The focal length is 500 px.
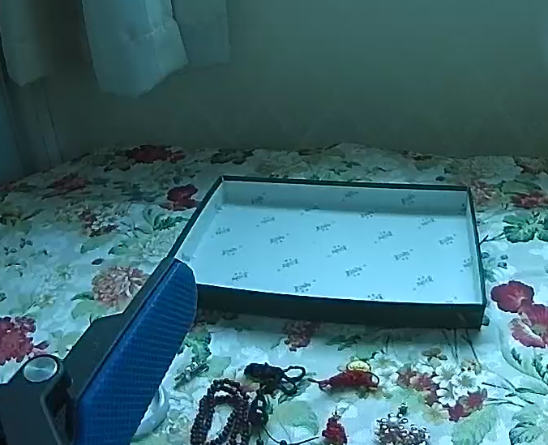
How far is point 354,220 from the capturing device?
0.626 metres

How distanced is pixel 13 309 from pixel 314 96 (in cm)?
58.8

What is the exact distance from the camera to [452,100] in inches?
30.76

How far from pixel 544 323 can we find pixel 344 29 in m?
0.551

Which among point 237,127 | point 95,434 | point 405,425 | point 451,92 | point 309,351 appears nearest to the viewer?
point 95,434

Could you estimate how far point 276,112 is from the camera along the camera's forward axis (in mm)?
865

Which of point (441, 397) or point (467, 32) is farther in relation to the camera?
point (467, 32)

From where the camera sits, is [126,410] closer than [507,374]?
Yes

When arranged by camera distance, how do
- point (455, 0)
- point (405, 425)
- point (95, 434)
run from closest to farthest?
point (95, 434) → point (405, 425) → point (455, 0)

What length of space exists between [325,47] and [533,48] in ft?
1.153

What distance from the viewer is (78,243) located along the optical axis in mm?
642

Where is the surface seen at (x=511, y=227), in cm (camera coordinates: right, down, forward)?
(29.2, 1.3, 57.2)

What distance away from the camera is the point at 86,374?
0.088 metres

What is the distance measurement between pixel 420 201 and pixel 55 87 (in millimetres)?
772

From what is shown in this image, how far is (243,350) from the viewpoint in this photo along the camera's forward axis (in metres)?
0.476

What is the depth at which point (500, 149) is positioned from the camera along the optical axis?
2.657 feet

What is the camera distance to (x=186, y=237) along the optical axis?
0.589m

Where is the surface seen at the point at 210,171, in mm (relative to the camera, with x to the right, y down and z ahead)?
(-104, -80, 804)

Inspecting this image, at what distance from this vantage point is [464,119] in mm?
795

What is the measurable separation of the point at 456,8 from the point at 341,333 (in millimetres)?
541

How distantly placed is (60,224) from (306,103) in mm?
458

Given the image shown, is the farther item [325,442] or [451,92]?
[451,92]

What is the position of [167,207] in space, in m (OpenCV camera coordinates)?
(-0.154, -0.018, 0.706)
